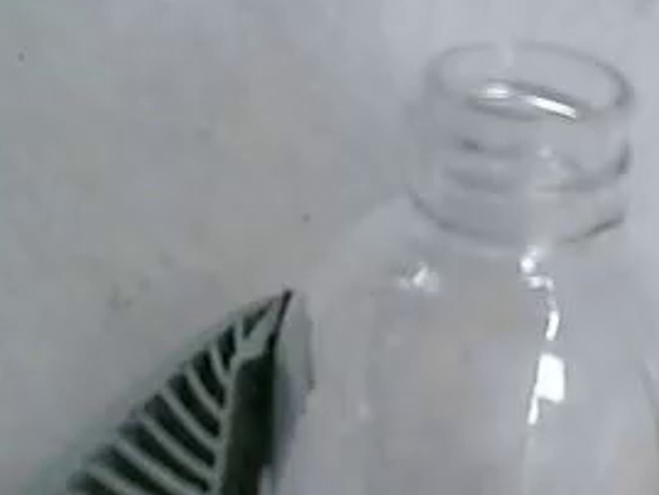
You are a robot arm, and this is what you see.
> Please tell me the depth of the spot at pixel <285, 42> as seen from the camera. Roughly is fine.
Its depth is about 18 centimeters.
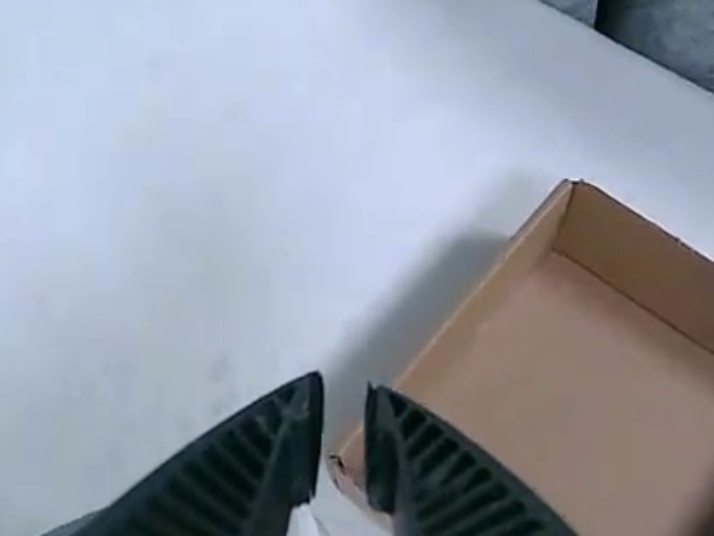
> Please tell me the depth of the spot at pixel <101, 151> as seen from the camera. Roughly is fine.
Its depth is about 41 centimeters.
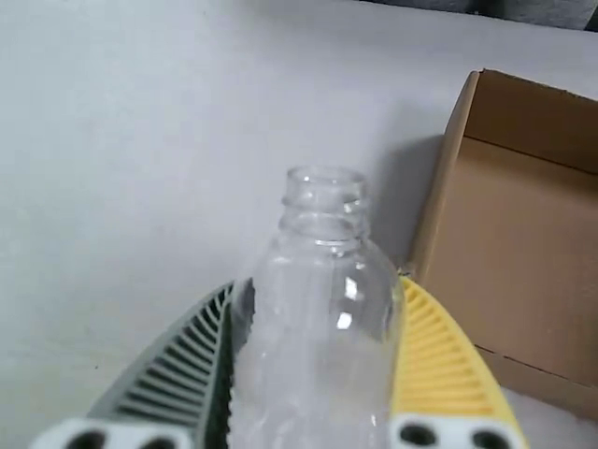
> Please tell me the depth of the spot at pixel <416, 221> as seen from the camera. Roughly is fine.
Its depth is about 26 centimeters.
